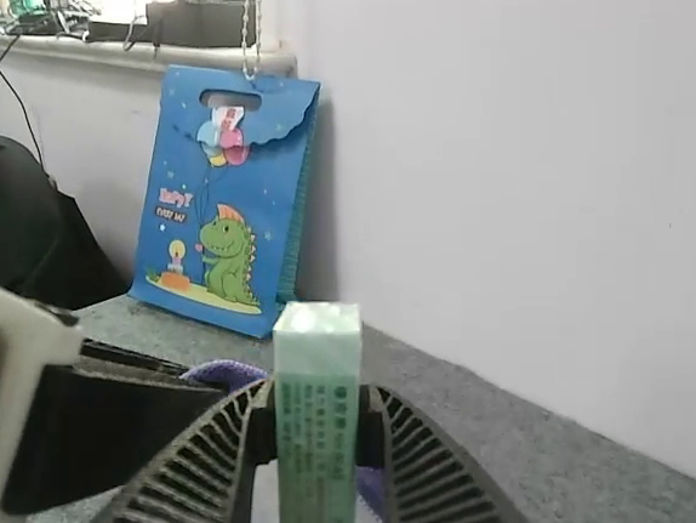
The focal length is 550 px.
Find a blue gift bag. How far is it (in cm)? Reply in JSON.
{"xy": [229, 202], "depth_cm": 57.1}
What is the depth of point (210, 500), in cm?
8.9
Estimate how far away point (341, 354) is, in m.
0.118
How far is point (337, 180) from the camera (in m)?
0.569
